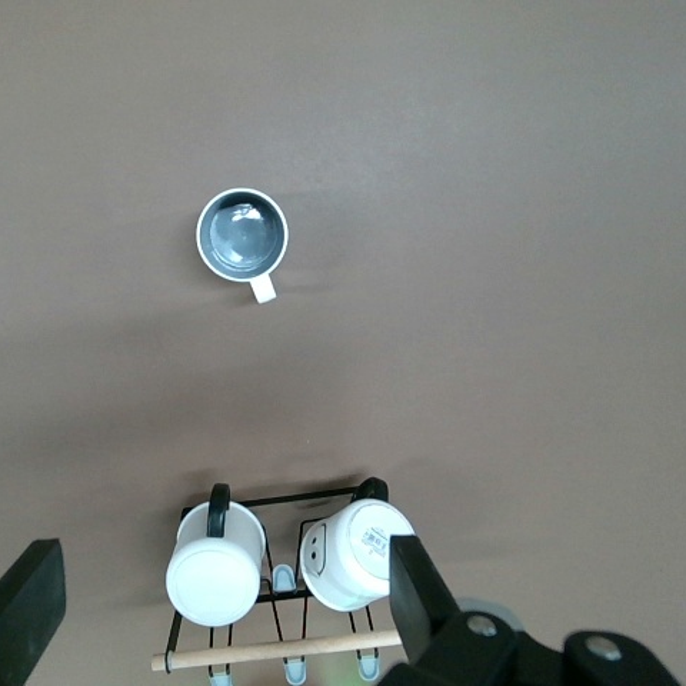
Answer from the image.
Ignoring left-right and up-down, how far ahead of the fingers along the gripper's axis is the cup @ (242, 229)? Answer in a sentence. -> The along-axis distance from the fingertips to the cup @ (242, 229) works out to 423 millimeters.
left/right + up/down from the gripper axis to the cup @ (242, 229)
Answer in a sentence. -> In gripper coordinates, pointing the fingers straight at the cup @ (242, 229) calls for a shift of 7 millimeters left and 131 millimeters up.
